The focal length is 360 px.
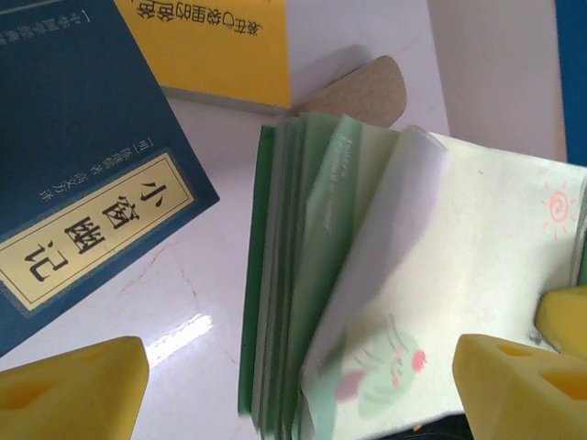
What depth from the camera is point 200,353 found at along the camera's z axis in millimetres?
227

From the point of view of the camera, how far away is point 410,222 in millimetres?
92

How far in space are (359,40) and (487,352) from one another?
0.347m

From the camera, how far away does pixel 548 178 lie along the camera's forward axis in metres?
0.130

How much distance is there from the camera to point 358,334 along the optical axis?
9.7cm

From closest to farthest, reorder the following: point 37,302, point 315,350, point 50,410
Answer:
1. point 50,410
2. point 315,350
3. point 37,302

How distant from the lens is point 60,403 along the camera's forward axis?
0.062 metres

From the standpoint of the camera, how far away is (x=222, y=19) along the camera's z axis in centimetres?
22.4

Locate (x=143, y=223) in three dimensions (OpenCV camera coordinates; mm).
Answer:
(-76, 2, 182)

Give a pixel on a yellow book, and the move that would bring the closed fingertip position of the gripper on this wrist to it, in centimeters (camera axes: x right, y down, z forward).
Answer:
[220,46], offset (-4.7, -14.3, 13.0)

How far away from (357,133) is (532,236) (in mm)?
82

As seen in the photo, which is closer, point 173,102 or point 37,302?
point 37,302

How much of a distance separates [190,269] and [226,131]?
3.69 inches

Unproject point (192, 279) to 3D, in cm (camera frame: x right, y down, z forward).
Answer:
(-6.3, 3.7, 22.3)

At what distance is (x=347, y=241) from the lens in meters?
0.097

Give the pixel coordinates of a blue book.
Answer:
[83, 182]

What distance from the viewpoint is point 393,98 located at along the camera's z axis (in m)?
0.331

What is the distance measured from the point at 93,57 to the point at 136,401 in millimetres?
152

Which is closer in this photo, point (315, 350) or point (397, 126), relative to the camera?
point (315, 350)
